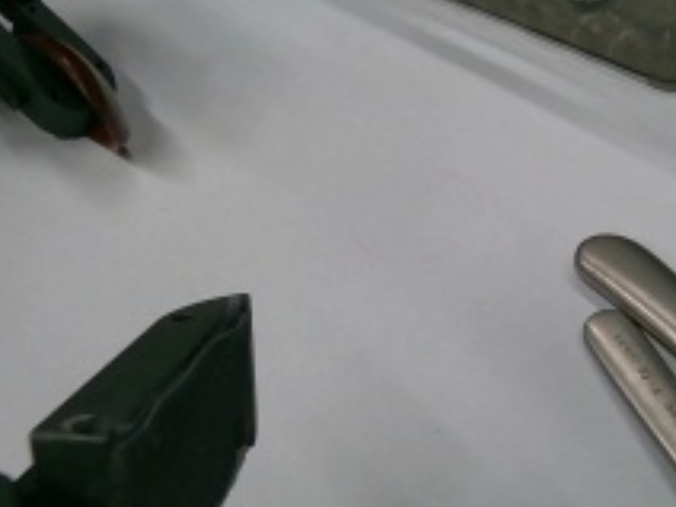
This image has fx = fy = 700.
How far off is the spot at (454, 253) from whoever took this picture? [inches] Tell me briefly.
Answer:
The depth of the spot at (454, 253) is 7.4 inches.
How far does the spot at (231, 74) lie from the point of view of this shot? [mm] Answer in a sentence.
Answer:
In camera coordinates, the spot at (231, 74) has a depth of 287 millimeters.
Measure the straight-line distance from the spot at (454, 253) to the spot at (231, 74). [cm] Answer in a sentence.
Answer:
The segment joining the spot at (454, 253) and the spot at (231, 74) has a length of 14.1 centimeters.
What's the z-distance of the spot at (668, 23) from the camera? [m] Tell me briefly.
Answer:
The depth of the spot at (668, 23) is 0.200 meters.
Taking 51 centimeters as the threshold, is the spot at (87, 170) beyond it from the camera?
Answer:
no
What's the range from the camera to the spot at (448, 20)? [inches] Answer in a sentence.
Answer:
Relative to the camera, the spot at (448, 20) sits at a depth of 10.9 inches.
